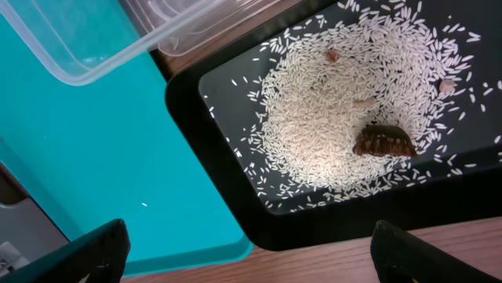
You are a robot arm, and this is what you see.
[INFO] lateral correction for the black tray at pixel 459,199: right
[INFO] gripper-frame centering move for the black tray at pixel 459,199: right: 169 mm, down: 56 mm
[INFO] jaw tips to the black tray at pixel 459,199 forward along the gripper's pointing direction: 95 mm
